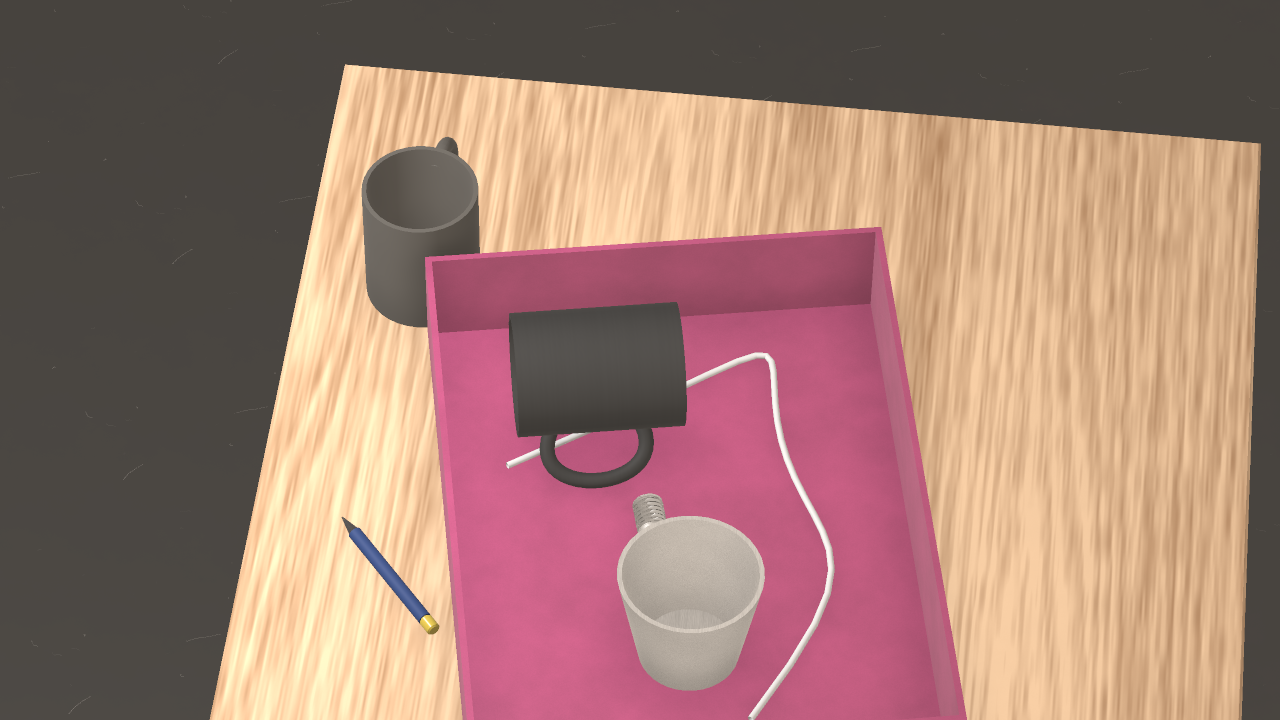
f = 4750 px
Input: Give the 3D distance separating the mug near column 597, row 379 and the cup near column 690, row 598. Measure in m.
Output: roughly 0.15 m
Input: Depth reading at pixel column 803, row 632? Measure in m.
Output: roughly 2.99 m
Input: At what distance from the camera does the mug near column 597, row 379 appear? Measure in m.
Output: roughly 3.02 m
